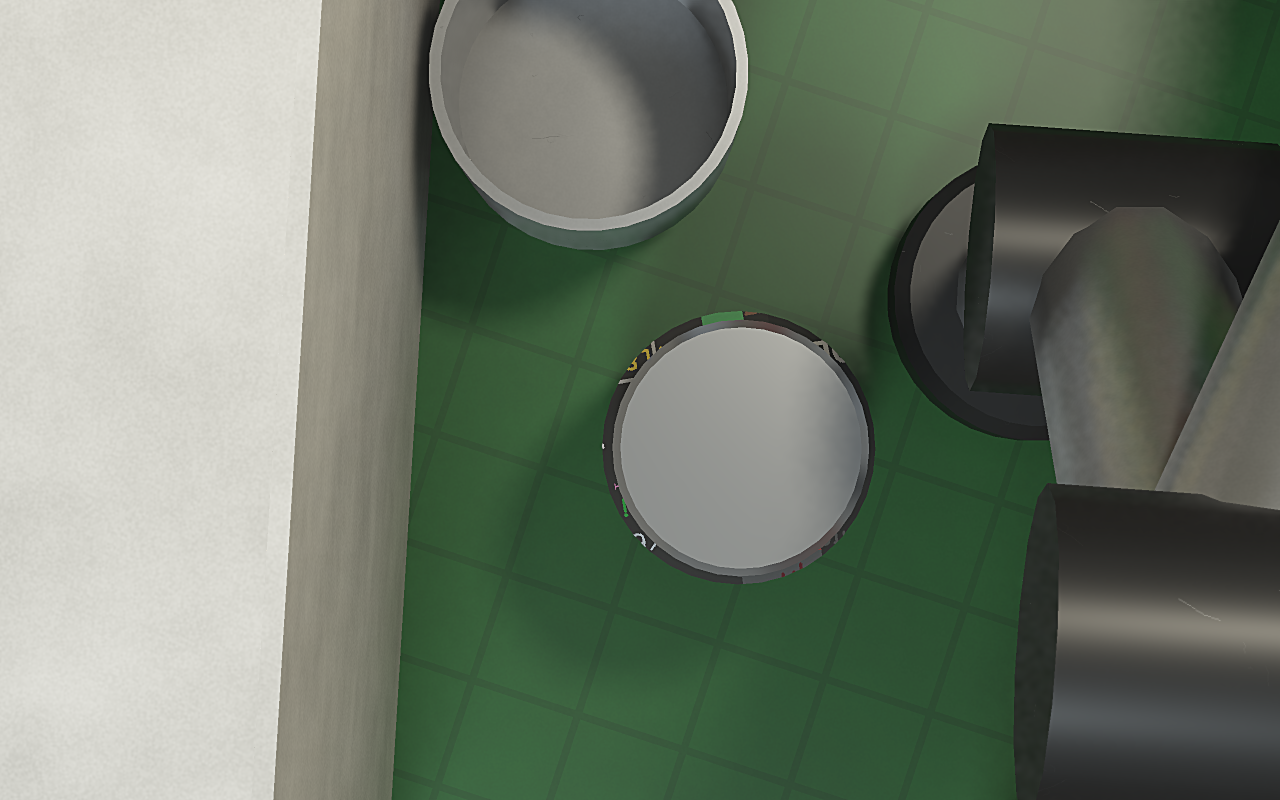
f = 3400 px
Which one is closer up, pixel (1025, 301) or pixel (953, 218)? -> pixel (1025, 301)
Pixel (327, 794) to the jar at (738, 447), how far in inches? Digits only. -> 6
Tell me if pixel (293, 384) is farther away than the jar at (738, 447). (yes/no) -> No.
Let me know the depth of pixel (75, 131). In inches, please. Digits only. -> 25
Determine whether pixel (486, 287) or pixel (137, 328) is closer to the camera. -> pixel (137, 328)
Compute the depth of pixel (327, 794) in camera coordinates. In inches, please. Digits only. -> 29
